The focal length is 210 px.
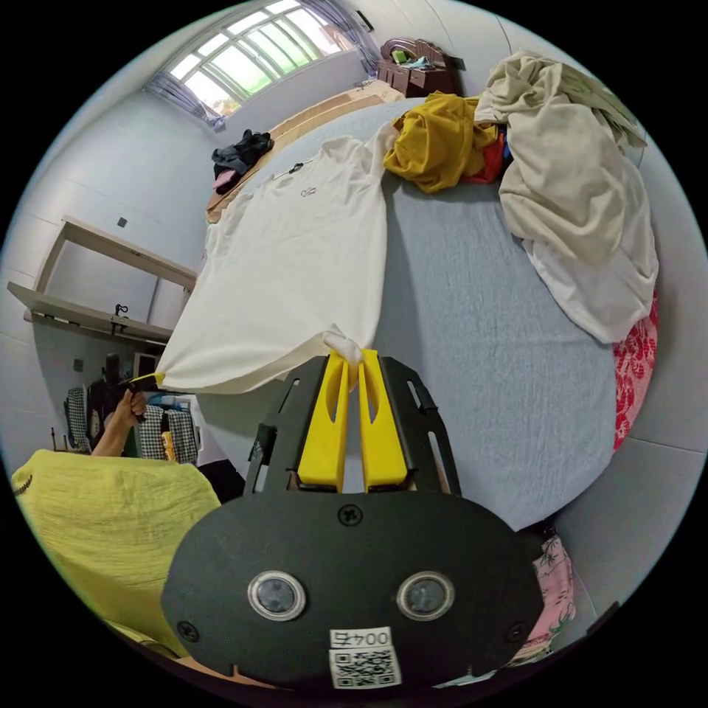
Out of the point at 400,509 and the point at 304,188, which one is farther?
the point at 304,188

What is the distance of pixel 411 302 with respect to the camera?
0.949ft

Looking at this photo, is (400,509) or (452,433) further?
(452,433)

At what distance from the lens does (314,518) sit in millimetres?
44

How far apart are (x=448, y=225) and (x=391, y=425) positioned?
0.353m

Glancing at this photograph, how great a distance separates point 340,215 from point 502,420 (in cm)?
46.9

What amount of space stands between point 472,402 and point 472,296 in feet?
0.481

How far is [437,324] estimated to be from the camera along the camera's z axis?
0.887 feet

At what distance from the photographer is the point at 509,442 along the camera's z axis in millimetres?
212

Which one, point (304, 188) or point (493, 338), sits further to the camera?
point (304, 188)

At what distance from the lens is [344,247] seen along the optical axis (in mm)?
345

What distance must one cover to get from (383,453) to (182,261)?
3.108m

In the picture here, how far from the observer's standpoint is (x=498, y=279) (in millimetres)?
242

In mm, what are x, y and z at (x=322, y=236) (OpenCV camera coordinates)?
(-70, -254, 377)

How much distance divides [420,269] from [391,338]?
118 mm

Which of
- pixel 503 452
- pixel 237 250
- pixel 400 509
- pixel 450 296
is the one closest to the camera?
pixel 400 509

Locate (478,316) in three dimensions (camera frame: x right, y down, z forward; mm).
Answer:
(167, -60, 250)

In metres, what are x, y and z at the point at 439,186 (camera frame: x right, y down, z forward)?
(0.149, -0.311, 0.274)

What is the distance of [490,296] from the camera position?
24.5cm

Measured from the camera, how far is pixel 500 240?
0.801 feet

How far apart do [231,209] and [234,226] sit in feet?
0.546

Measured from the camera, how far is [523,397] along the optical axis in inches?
8.39

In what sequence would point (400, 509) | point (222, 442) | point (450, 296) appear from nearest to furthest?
point (400, 509)
point (450, 296)
point (222, 442)
